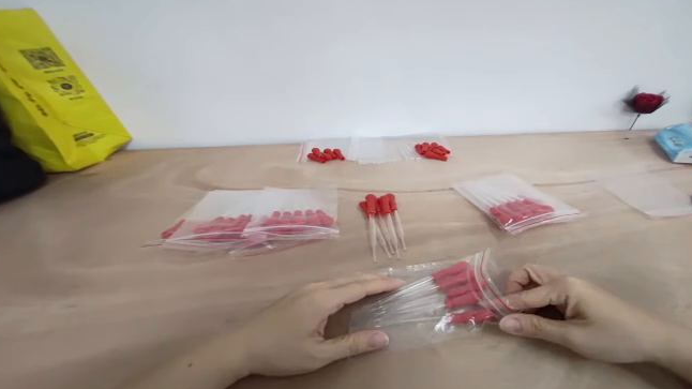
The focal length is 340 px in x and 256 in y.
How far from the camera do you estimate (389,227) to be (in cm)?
40.3

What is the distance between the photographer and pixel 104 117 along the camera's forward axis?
2.246 feet

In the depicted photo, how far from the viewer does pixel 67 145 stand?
2.039 feet

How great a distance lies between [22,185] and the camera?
0.62 metres

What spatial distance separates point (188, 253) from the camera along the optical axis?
0.41 m

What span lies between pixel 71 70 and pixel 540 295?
2.586 ft

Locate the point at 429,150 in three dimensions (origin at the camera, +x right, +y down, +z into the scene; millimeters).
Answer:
(146, -103, 569)

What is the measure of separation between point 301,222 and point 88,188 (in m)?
0.38

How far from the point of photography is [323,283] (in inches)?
11.78

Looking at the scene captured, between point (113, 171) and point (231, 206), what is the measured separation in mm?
304

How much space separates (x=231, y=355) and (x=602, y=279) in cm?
32.4

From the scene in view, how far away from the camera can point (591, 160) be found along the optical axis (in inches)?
19.57

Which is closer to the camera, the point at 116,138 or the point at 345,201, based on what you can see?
the point at 345,201

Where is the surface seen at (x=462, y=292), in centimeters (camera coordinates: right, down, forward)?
(10.7, 11.9, 30.5)

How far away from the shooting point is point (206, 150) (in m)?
0.68

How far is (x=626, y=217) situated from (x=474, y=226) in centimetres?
19.5

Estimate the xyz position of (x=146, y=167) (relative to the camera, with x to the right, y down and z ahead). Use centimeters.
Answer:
(-32.5, -6.4, 64.1)

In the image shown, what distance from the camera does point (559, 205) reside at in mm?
370

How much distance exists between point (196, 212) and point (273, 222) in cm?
11.2
